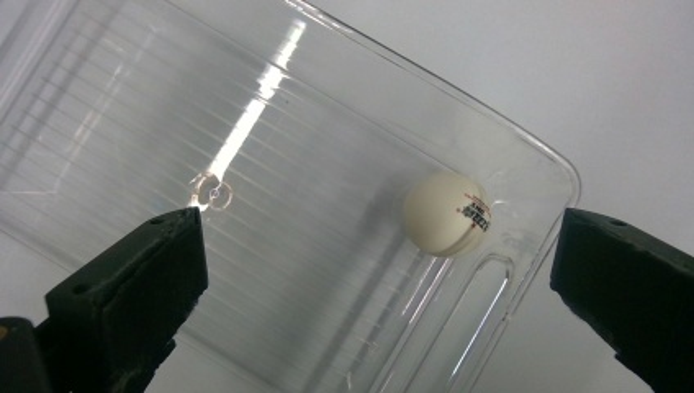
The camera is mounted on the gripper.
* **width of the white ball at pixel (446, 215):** 3.8 centimeters
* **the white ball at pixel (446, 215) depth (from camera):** 15.4 centimeters
